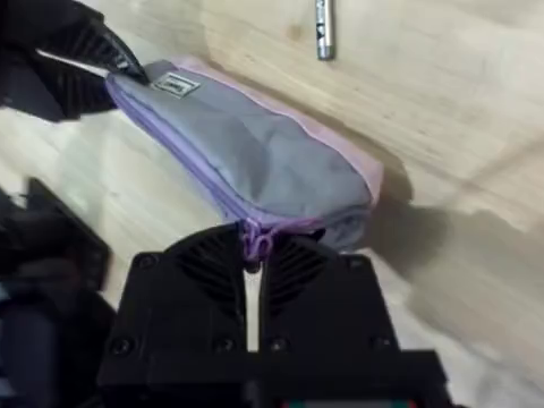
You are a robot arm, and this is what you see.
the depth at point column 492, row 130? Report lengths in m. The camera is 0.247 m from point column 492, row 130.
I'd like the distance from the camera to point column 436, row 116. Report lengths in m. The depth is 0.262 m.
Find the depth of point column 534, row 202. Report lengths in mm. Close to 241 mm.
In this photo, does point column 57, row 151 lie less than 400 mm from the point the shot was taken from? nope
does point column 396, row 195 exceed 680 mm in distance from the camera nope
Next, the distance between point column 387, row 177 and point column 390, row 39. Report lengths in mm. approx 90 mm
